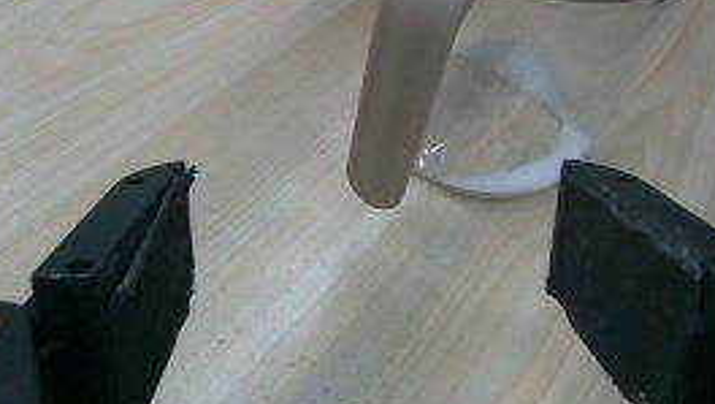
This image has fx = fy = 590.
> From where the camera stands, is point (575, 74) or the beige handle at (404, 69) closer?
beige handle at (404, 69)
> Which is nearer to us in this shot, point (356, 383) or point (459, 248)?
point (356, 383)
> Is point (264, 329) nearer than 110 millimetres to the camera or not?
no
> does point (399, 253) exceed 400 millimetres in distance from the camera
no
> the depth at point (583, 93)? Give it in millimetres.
171
